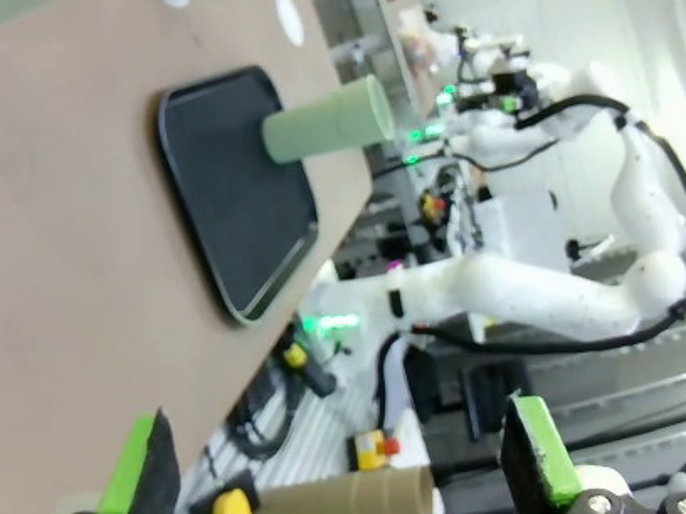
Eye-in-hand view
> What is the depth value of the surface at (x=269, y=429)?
37.4 inches
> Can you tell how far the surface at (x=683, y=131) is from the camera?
168.3 inches
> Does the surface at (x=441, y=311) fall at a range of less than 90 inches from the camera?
yep
